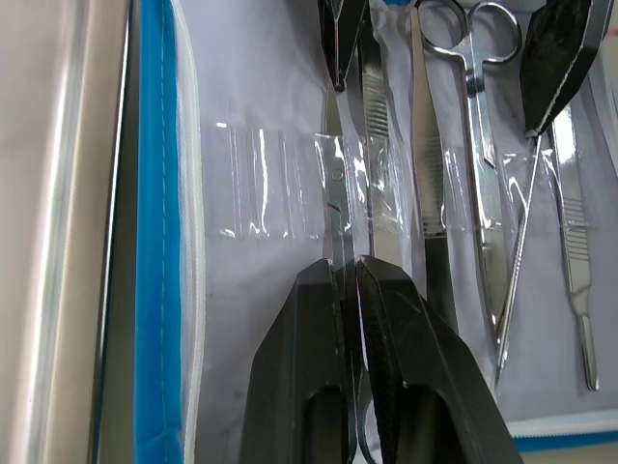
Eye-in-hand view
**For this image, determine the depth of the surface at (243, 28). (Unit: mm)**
Depth: 128 mm.

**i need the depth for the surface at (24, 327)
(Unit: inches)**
The surface at (24, 327) sits about 4.4 in away.

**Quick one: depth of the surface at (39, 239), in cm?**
Somewhere near 12.0 cm.

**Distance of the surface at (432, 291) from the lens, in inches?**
Approximately 4.7 in.

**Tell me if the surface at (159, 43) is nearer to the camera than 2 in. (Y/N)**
N

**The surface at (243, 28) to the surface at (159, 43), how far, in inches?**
Approximately 1.3 in.

